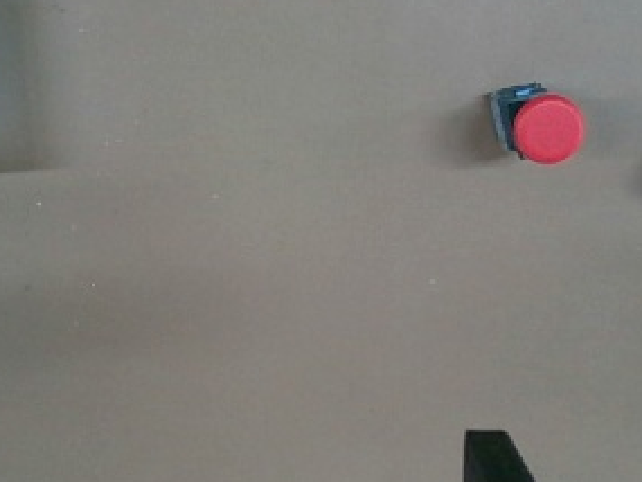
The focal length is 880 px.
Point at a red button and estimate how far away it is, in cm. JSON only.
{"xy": [553, 120], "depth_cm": 47.6}
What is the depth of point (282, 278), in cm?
57.0
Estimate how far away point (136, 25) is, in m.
0.551
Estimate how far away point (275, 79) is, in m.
0.552
